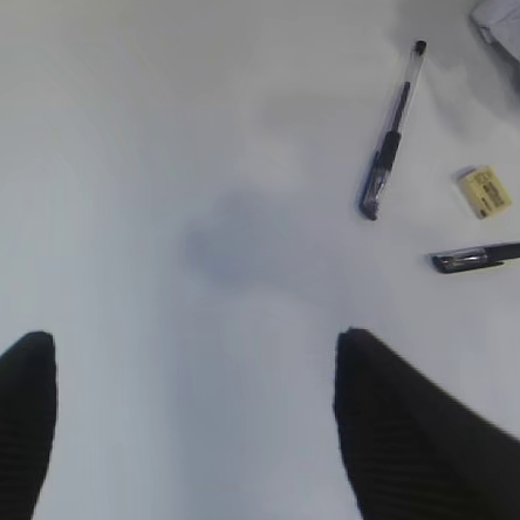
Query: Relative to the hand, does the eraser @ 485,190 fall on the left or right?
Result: Right, as far as I can tell.
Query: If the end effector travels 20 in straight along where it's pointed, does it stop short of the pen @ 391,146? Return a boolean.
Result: false
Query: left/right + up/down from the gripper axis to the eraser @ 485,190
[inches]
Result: The gripper should go 8.0 in right and 2.1 in down.
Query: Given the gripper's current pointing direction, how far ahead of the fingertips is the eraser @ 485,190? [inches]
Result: The eraser @ 485,190 is 11.1 in ahead.
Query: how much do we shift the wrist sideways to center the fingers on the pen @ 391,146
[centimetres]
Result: About 13.9 cm right, I think.
